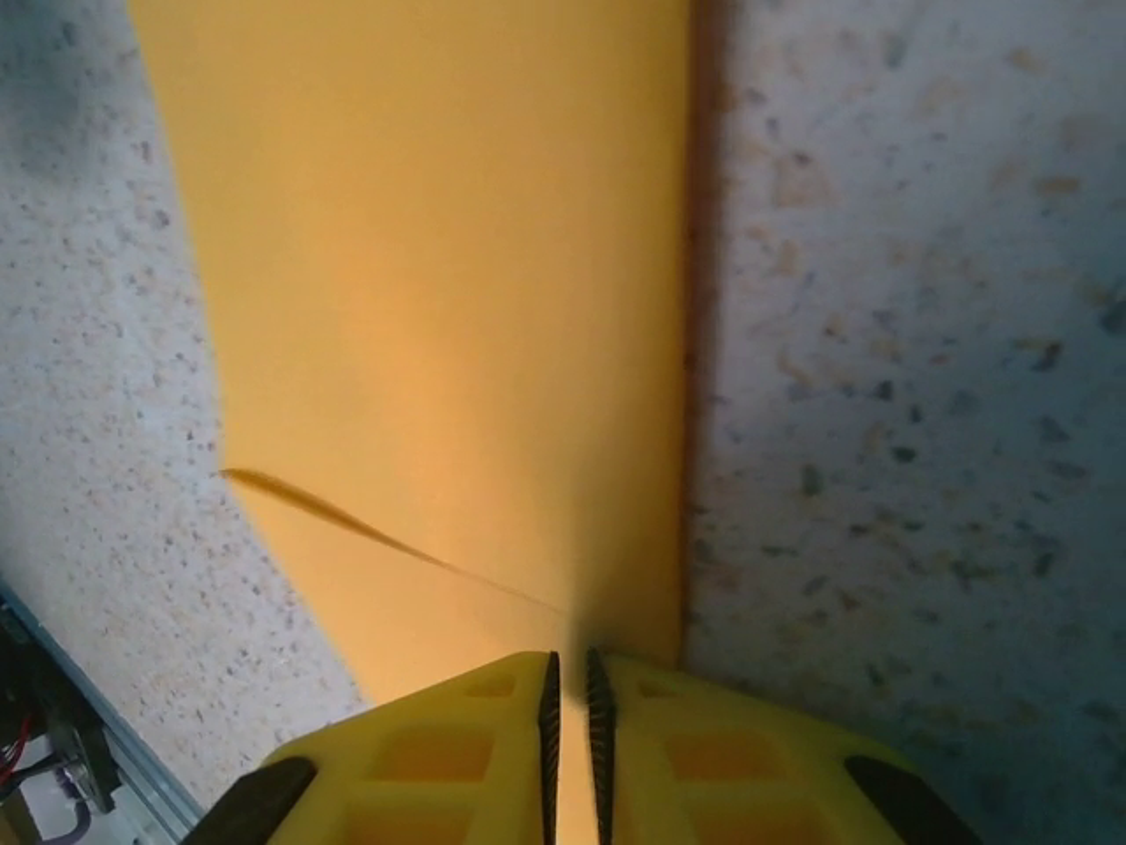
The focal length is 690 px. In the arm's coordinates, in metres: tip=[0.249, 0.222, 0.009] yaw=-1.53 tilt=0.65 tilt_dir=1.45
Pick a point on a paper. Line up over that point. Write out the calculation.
Paper: pixel (431, 189)
Going straight down, the gripper lands at: (584, 677)
Gap right in the picture: about -0.019 m
Gap up in the picture: about 0.064 m
Picture right, in the arm's axes = (cos(yaw), sin(yaw)) = (cos(-1.53), sin(-1.53)) = (0.041, -0.999)
Picture up, in the arm's axes = (-sin(yaw), cos(yaw)) = (0.999, 0.041)
Move = gap right * picture right + gap up * picture up = -0.019 * (0.041, -0.999) + 0.064 * (0.999, 0.041) = (0.063, 0.022) m
Goal = tip + move = (0.249, 0.222) + (0.063, 0.022) = (0.312, 0.244) m
Length of the move = sqrt(0.063^2 + 0.022^2) = 0.067 m
Lined up before moving (within 0.02 m)? 0.067 >= 0.02, so no
